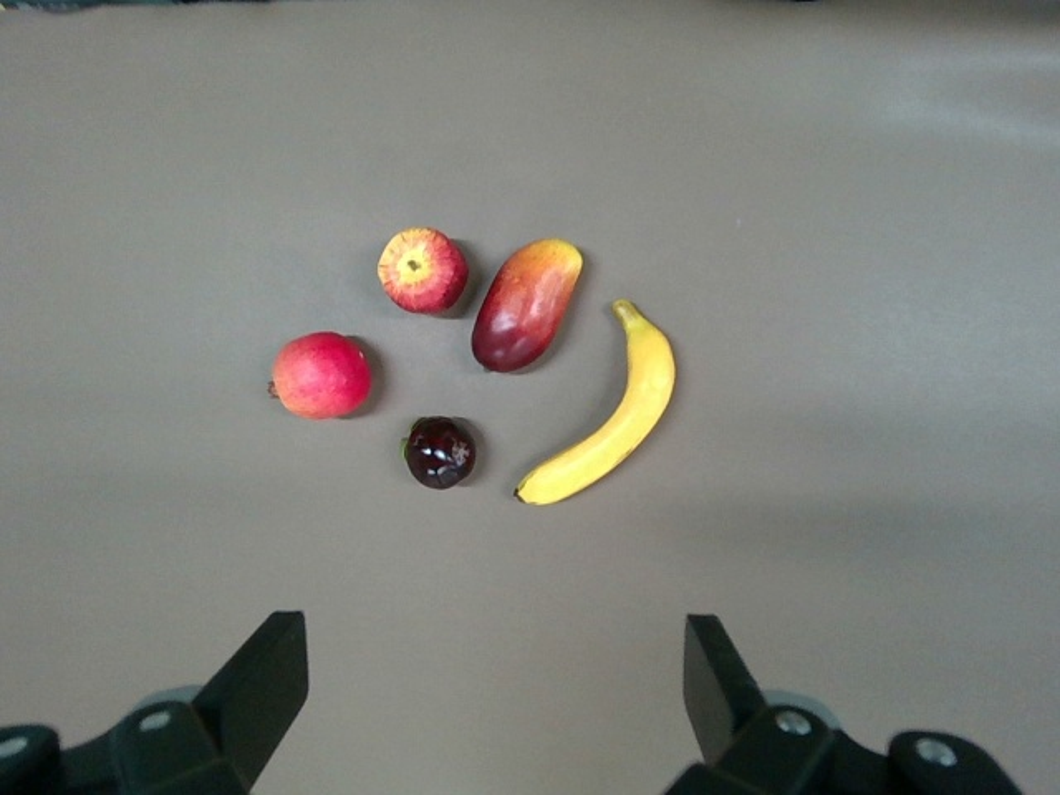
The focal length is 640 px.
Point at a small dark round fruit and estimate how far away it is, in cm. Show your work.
Position in the image: (438, 451)
Endpoints: (404, 453), (476, 453)
Apparent size = 476 - 404 = 72 px
Physical size ≈ 5.9 cm
Distance = focal length · physical size / apparent size = 640 · 5.9 / 72 = 52.4 cm
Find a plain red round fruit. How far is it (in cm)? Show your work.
Position in the image: (322, 375)
Endpoints: (274, 375), (371, 375)
Apparent size = 371 - 274 = 97 px
Physical size ≈ 7.9 cm
Distance = focal length · physical size / apparent size = 640 · 7.9 / 97 = 52.1 cm
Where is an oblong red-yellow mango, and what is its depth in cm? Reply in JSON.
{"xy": [525, 303], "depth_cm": 50.8}
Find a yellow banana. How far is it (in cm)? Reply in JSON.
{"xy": [633, 418], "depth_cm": 52.2}
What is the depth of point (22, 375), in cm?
62.2
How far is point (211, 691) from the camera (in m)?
0.12
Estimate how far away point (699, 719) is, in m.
0.13
